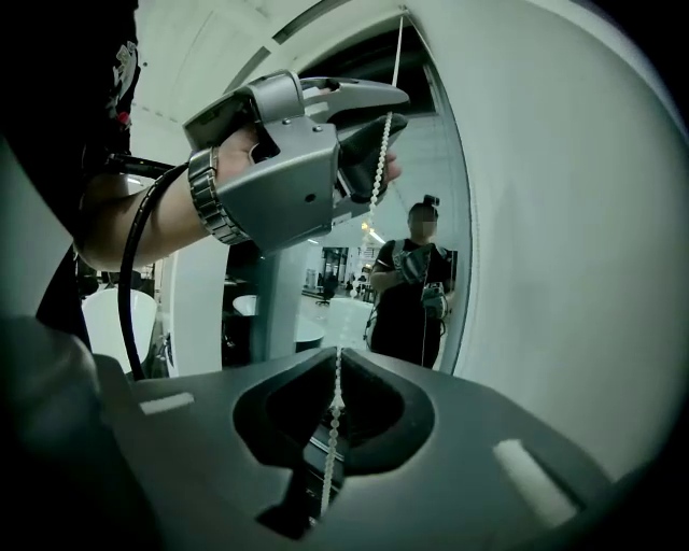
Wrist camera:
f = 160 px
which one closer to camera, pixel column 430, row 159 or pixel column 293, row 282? Pixel column 293, row 282
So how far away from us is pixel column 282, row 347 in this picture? About 81.5 centimeters
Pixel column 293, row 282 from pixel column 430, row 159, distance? About 236.5 centimeters
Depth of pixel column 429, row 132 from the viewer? About 140.5 centimeters
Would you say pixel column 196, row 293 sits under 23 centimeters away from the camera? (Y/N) N
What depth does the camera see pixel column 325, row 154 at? About 9.3 centimeters
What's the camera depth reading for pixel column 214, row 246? About 51.4 centimeters
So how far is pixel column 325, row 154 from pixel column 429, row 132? About 224.1 centimeters
